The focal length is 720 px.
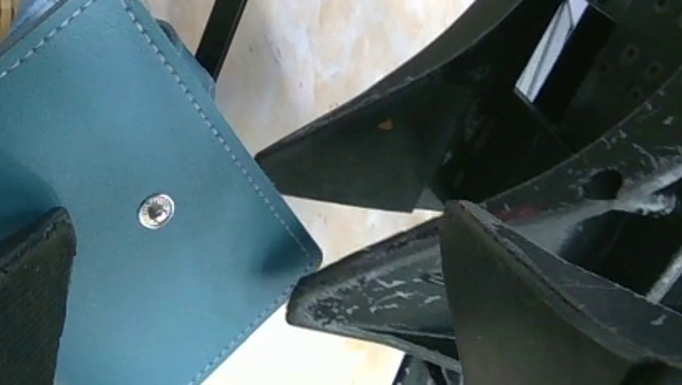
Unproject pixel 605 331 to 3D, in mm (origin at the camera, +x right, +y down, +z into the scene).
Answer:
(30, 16, 88)

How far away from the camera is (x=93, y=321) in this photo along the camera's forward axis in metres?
0.16

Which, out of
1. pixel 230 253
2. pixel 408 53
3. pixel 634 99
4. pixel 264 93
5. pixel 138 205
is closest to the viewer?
pixel 138 205

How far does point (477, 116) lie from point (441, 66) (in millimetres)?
25

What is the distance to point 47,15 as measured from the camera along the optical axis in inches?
4.96

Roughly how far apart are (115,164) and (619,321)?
0.10 metres

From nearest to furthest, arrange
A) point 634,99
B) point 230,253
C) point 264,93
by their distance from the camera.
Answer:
point 230,253, point 634,99, point 264,93

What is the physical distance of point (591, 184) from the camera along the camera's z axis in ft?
0.56

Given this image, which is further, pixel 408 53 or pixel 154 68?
pixel 408 53

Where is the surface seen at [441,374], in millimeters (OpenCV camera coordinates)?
(52, 96, 399)

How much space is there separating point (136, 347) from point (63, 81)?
7.2 cm

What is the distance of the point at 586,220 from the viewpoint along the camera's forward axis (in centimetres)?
17.6

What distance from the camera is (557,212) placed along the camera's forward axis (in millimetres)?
171

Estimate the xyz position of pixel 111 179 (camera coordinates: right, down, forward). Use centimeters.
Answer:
(-4.9, -0.3, 15.0)

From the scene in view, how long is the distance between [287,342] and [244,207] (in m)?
0.12

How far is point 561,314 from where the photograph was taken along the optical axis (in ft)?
0.31

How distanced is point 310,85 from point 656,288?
15.6 cm

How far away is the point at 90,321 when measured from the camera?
6.38 inches

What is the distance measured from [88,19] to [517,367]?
96mm

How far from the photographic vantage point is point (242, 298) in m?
0.19

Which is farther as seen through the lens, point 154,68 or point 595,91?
point 595,91

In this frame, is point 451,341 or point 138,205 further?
point 451,341

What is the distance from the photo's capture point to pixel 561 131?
0.22 m
